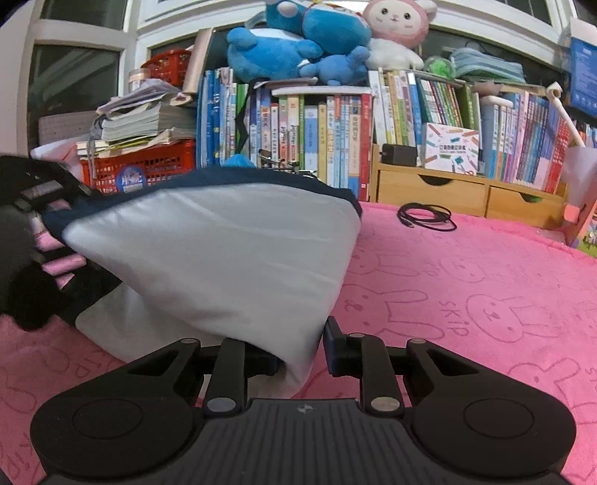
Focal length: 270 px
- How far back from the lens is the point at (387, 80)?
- It's 472 mm away.
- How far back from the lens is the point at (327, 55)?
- It's 464 mm away.
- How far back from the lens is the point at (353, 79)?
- It's 475 mm away.
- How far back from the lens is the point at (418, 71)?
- It's 455 mm away.
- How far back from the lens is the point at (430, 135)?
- It's 453 mm away.
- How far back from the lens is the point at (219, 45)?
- It's 456 mm away.
